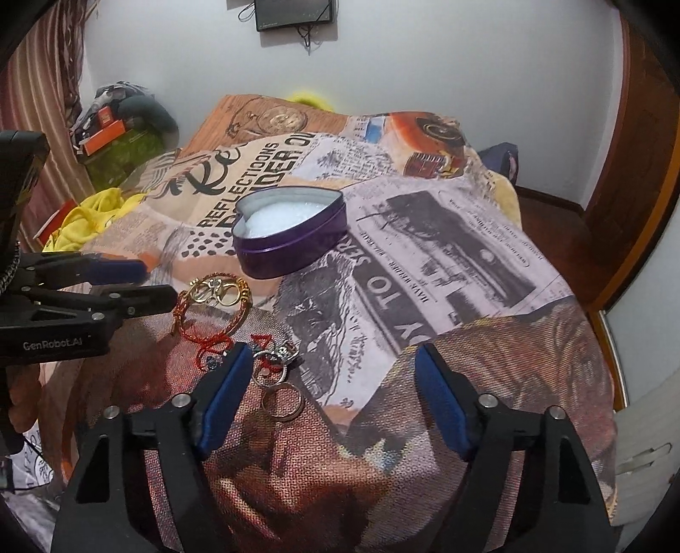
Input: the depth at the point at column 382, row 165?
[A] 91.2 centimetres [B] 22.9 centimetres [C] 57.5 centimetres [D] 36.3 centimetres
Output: [D] 36.3 centimetres
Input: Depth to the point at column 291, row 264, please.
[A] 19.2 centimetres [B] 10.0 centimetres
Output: [A] 19.2 centimetres
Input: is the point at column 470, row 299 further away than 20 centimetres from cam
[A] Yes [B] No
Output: [B] No
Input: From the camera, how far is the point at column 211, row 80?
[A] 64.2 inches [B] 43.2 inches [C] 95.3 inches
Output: [B] 43.2 inches
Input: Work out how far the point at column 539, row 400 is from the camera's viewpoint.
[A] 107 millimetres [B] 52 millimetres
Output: [A] 107 millimetres
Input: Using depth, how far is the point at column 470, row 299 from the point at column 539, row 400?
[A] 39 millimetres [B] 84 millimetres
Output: [B] 84 millimetres
